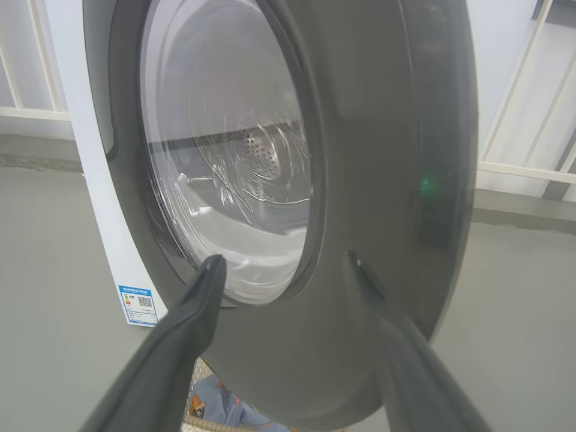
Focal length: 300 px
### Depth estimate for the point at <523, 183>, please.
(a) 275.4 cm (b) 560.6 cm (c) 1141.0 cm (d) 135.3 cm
(d)

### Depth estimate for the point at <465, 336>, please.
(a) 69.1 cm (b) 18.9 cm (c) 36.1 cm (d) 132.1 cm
(a)

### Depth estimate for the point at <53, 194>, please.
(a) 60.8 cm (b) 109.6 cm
(b)

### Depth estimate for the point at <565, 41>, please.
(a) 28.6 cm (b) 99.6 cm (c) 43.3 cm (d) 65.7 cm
(b)

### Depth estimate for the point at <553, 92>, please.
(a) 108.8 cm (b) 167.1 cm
(a)

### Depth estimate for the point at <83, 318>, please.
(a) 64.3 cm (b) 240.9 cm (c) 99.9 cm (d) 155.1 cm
(a)

